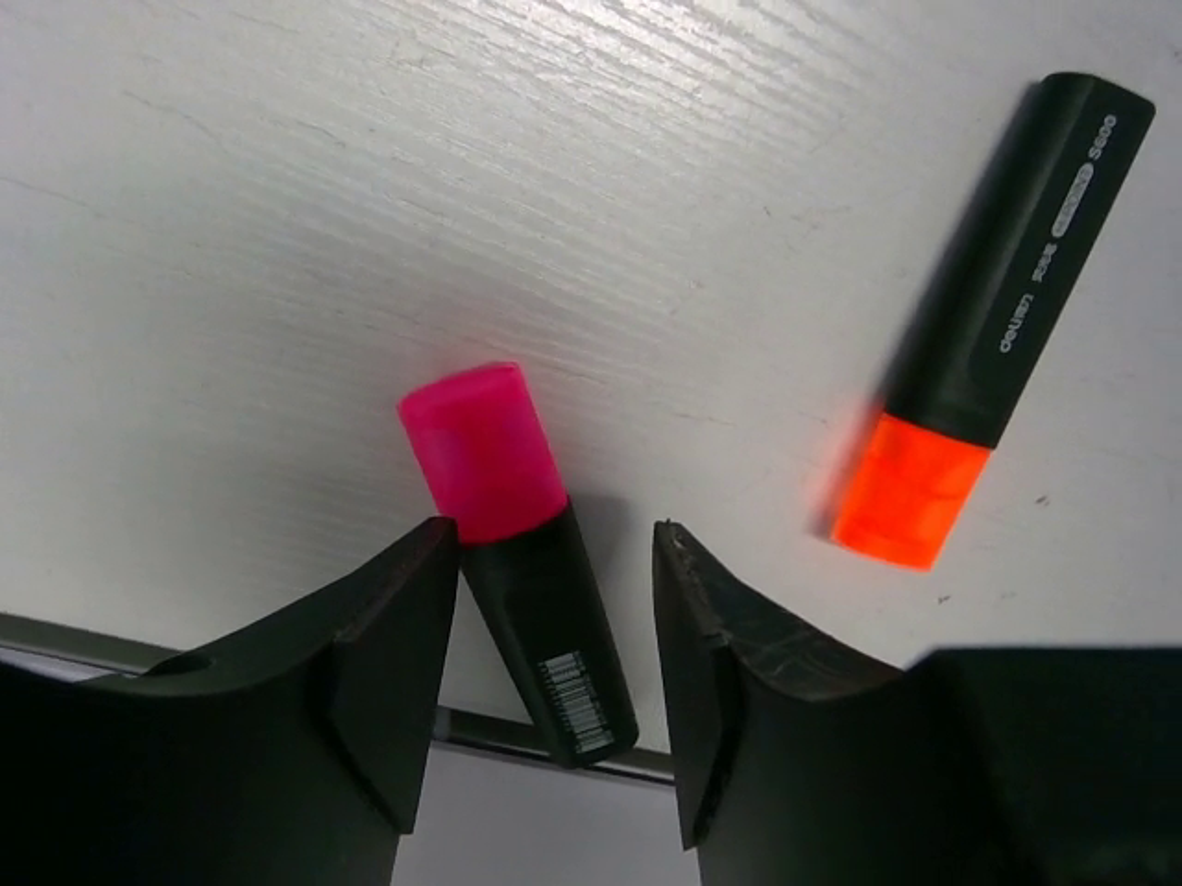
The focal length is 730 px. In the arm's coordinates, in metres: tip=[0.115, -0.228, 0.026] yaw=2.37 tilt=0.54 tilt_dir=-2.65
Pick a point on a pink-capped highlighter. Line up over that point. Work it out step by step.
Pink-capped highlighter: pixel (484, 453)
Going straight down, the gripper lands at: (548, 523)
Offset right in the picture ≈ -0.013 m
Offset up in the picture ≈ 0.016 m
Picture right, in the arm's axes = (cos(yaw), sin(yaw)) = (cos(2.37), sin(2.37)) = (-0.717, 0.697)
Picture up, in the arm's axes = (-sin(yaw), cos(yaw)) = (-0.697, -0.717)
Move = offset right × picture right + offset up × picture up = -0.013 × (-0.717, 0.697) + 0.016 × (-0.697, -0.717) = (-0.002, -0.021) m
Target = tip + move = (0.115, -0.228) + (-0.002, -0.021) = (0.113, -0.249) m
Distance to move = √((-0.002)² + (-0.021)²) = 0.021 m
Lined up before moving (within 0.02 m)? 0.021 ≥ 0.02, so no
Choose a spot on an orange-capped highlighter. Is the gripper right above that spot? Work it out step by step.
Orange-capped highlighter: pixel (989, 323)
Going straight down, the gripper lands at: (548, 523)
Offset right in the picture ≈ 0.090 m
Offset up in the picture ≈ 0.040 m
Picture right, in the arm's axes = (cos(yaw), sin(yaw)) = (cos(2.37), sin(2.37)) = (-0.717, 0.697)
Picture up, in the arm's axes = (-sin(yaw), cos(yaw)) = (-0.697, -0.717)
Move = offset right × picture right + offset up × picture up = 0.090 × (-0.717, 0.697) + 0.040 × (-0.697, -0.717) = (-0.092, 0.034) m
Target = tip + move = (0.115, -0.228) + (-0.092, 0.034) = (0.023, -0.194) m
Distance to move = √((-0.092)² + 0.034²) = 0.098 m
Lined up (within 0.02 m)? 0.098 ≥ 0.02, so no
